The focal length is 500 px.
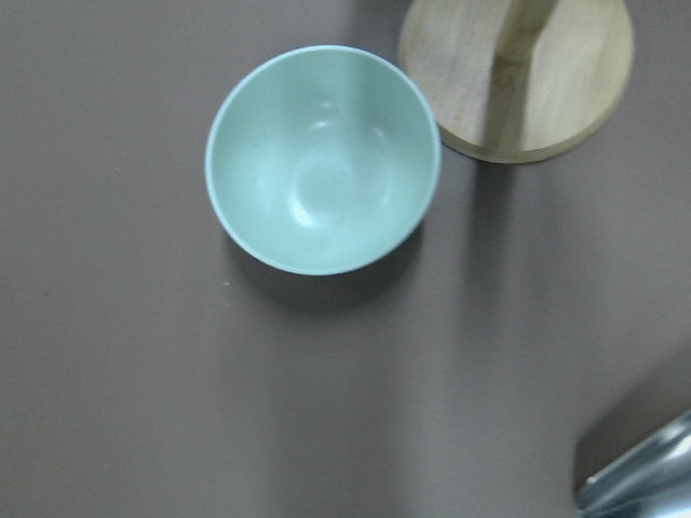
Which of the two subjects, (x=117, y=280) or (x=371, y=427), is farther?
(x=117, y=280)

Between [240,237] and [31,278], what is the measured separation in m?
0.180

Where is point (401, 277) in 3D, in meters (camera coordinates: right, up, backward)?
(0.035, -0.013, -0.326)

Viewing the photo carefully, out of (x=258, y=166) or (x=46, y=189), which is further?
(x=46, y=189)

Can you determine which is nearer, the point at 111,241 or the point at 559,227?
the point at 559,227

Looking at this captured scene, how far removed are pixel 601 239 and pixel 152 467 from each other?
12.91 inches

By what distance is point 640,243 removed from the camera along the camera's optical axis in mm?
311

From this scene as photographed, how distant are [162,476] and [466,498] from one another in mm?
198

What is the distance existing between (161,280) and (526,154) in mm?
257

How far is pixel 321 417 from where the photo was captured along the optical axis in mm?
323

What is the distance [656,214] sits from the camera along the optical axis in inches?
12.27

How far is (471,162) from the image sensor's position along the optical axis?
0.328 m

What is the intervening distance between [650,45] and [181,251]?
33.9cm

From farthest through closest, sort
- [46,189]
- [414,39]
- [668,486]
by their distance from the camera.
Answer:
[46,189], [414,39], [668,486]

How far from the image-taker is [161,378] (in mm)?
338

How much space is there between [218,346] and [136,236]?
9.7 cm

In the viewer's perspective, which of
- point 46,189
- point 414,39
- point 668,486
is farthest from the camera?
point 46,189

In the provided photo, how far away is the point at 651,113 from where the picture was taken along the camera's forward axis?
318 mm

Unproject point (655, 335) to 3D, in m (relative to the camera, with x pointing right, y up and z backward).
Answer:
(0.189, -0.048, -0.305)

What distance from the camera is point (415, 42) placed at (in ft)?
1.088

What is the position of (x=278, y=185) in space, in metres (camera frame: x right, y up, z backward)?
(-0.045, 0.048, -0.329)

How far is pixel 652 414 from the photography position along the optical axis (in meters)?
0.301

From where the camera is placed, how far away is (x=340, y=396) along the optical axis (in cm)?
32.3
